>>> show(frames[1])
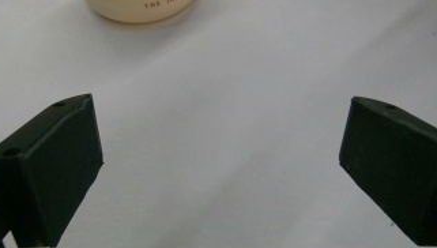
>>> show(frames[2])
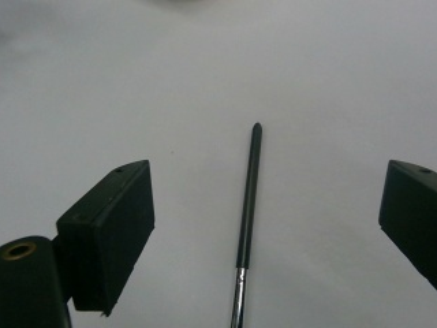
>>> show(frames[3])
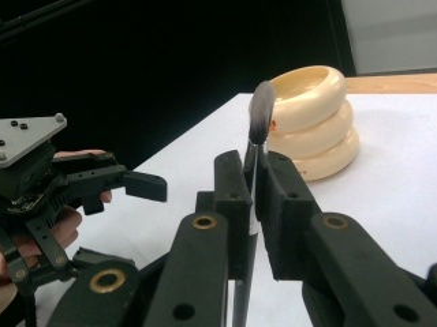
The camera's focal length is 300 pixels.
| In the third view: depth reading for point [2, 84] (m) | 0.963 |
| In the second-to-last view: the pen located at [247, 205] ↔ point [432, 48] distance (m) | 0.198 |
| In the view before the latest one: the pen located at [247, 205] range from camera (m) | 0.189 |
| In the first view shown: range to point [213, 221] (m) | 0.152 |
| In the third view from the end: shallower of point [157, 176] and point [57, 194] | point [57, 194] |
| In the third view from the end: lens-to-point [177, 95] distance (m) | 0.201 |
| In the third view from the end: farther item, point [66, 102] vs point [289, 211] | point [289, 211] |
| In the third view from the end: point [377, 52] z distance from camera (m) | 0.228 |
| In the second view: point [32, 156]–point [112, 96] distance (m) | 0.079 |
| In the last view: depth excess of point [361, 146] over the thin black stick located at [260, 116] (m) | 0.244 |
